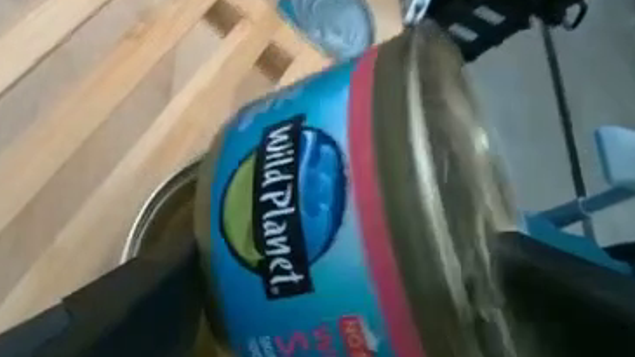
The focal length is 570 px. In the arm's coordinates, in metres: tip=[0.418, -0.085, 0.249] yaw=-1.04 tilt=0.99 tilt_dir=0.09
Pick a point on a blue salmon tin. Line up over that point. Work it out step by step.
Blue salmon tin: at (345, 258)
Going straight down, the gripper lands at: (182, 342)
Gap right in the image ≈ -0.015 m, after correcting for the viewing angle (in raw pixels, the point is right of the landing spot)
Gap up in the image ≈ -0.008 m, after correcting for the viewing angle (in raw pixels, the point is above the landing spot)
Image right, in the arm's axes = (cos(yaw), sin(yaw)) = (cos(-1.04), sin(-1.04)) = (0.506, -0.862)
Image up, in the arm's axes = (-sin(yaw), cos(yaw)) = (0.862, 0.506)
Move = gap right × image right + gap up × image up = -0.015 × (0.506, -0.862) + (-0.008) × (0.862, 0.506) = (-0.014, 0.009) m
Target = tip + move = (0.418, -0.085) + (-0.014, 0.009) = (0.404, -0.076) m
Length of the move = √((-0.014)² + 0.009²) = 0.017 m
Lined up to begin with (within 0.02 m)? 0.017 < 0.02, so yes
